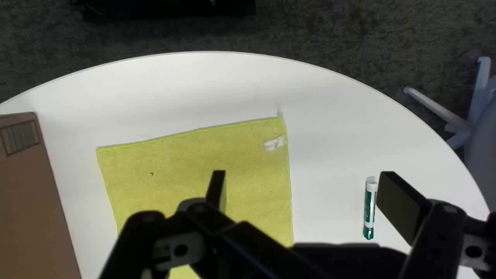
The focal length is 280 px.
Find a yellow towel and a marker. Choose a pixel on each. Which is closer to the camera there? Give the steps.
Yellow towel: pixel (157, 169), depth ~ 48.5 cm
Marker: pixel (371, 184), depth ~ 55.2 cm
Compare the depths: 48.5 < 55.2
Closer: yellow towel
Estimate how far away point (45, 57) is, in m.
1.186
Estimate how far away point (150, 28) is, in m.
1.175
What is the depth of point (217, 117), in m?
0.478
